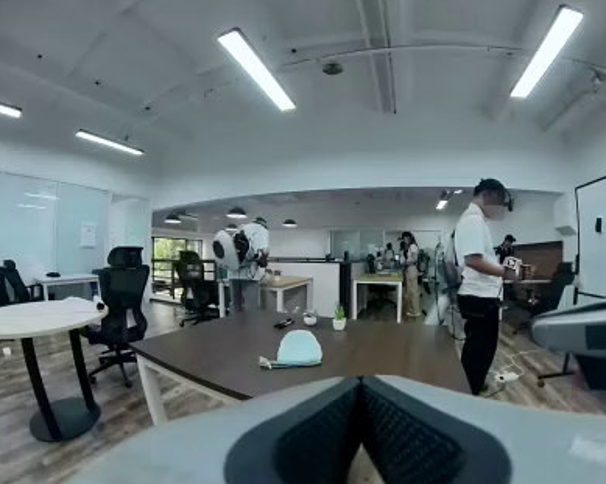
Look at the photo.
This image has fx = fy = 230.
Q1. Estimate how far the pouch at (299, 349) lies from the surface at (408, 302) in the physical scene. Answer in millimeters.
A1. 3304mm

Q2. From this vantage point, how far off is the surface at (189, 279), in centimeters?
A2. 318.7cm

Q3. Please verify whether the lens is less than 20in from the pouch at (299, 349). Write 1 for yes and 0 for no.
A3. 0

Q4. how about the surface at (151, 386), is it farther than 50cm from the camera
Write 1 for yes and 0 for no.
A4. 1

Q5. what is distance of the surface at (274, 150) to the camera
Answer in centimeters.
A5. 383.0cm

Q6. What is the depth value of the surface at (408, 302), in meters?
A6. 3.504m

